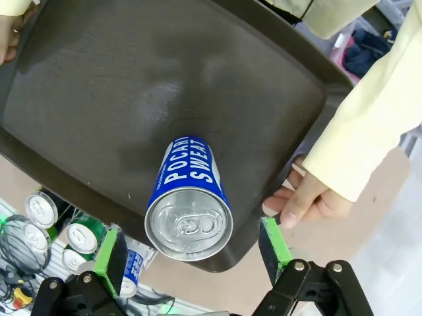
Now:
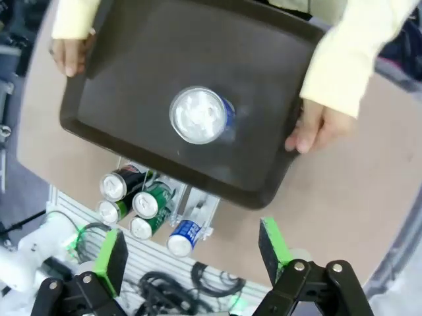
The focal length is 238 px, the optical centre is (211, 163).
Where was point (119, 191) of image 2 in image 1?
[48, 216]
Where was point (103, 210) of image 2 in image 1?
[29, 235]
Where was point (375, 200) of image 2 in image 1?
[329, 237]
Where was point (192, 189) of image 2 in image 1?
hidden
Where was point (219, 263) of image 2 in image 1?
[157, 284]
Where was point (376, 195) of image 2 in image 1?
[331, 233]
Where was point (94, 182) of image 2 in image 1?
[18, 179]
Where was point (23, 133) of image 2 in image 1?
out of view
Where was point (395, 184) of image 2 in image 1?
[352, 224]
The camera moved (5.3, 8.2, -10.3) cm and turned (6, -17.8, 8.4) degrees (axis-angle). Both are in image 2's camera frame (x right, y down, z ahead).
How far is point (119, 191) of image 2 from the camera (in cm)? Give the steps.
Match in image 1: (48, 216)
Lens distortion: too large to triangulate
Depth by eye ≈ 42.1 cm
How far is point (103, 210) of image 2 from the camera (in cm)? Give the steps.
Match in image 1: (29, 235)
Lens distortion: too large to triangulate
Depth by eye ≈ 44.2 cm
